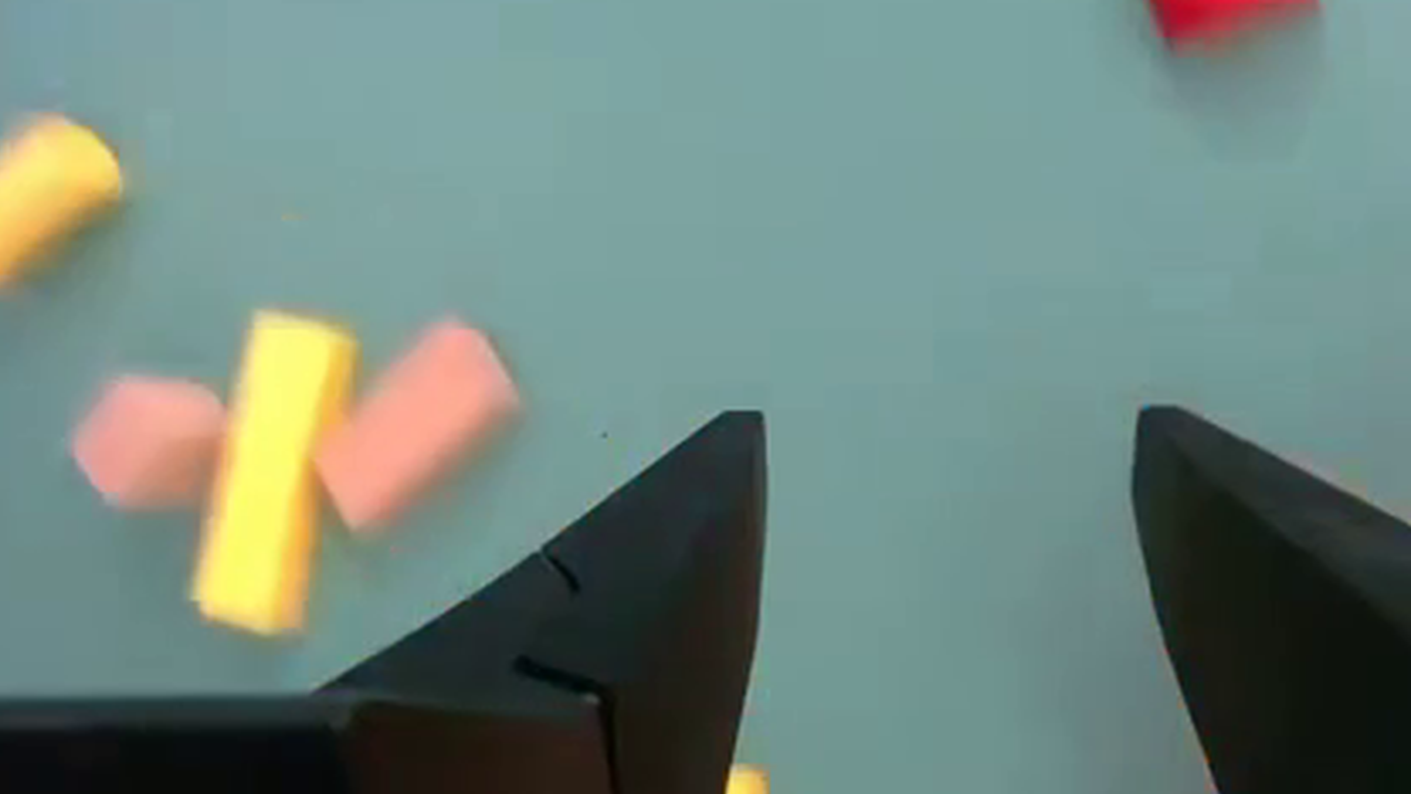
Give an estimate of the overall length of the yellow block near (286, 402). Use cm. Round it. Roughly 9 centimeters at its longest.
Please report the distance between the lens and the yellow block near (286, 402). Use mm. Depth: 334 millimeters.
